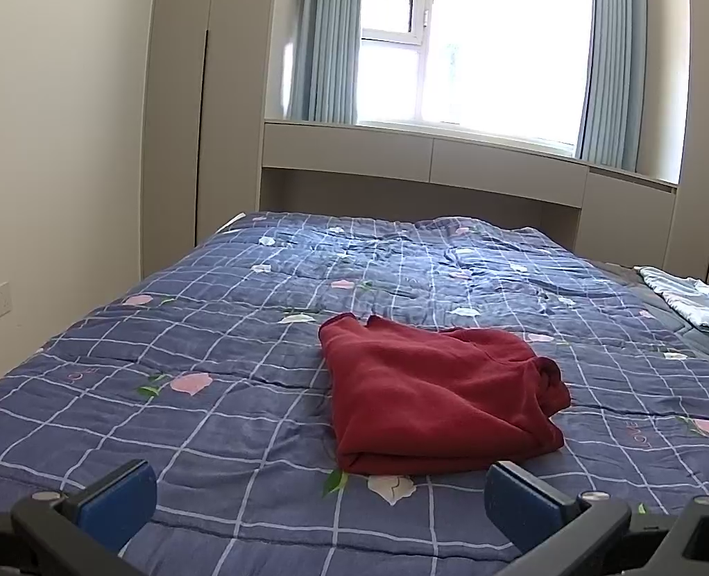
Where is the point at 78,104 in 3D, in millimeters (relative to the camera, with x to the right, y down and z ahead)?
(-948, -670, 1556)

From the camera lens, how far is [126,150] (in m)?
1.952

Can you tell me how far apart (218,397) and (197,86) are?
74.18 inches

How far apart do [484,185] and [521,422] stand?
1787 millimetres

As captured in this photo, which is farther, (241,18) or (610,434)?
(241,18)

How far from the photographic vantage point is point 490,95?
248.7cm

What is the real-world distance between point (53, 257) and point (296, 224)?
841mm

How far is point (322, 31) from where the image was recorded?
2325 millimetres

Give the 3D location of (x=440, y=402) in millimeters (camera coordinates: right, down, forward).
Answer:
(75, 98, 439)

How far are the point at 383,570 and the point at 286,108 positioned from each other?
2.345 metres

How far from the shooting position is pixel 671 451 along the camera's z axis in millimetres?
449

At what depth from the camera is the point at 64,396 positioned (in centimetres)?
44.9

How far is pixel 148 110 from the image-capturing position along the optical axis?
2051mm

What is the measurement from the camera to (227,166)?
83.09 inches

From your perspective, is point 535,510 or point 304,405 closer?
point 535,510

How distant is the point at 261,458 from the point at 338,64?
2.322 meters

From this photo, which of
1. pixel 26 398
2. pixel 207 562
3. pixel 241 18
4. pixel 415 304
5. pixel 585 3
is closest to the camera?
pixel 207 562

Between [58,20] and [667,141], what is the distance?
2.583 metres

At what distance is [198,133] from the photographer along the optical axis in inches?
81.68

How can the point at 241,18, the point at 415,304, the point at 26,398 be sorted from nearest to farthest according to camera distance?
1. the point at 26,398
2. the point at 415,304
3. the point at 241,18

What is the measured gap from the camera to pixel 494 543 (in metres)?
0.327

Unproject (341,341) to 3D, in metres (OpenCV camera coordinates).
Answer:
(-0.013, 0.055, 0.534)

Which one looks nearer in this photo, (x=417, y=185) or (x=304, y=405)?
(x=304, y=405)
